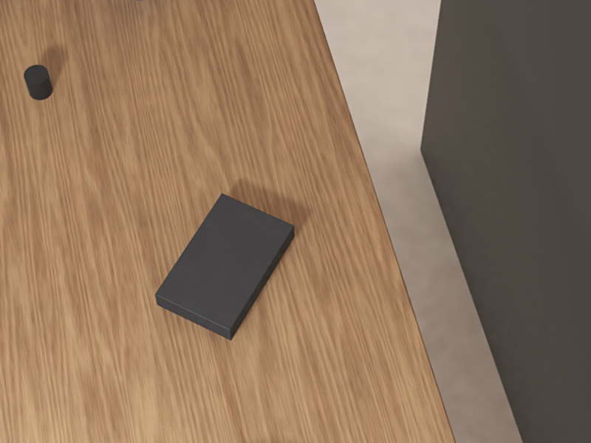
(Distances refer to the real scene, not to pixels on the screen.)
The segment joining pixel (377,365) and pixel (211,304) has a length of 0.18 meters.
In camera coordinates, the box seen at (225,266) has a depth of 1.30 meters.
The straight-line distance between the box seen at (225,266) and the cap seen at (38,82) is 0.33 meters.
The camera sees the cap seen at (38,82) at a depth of 1.42 meters.
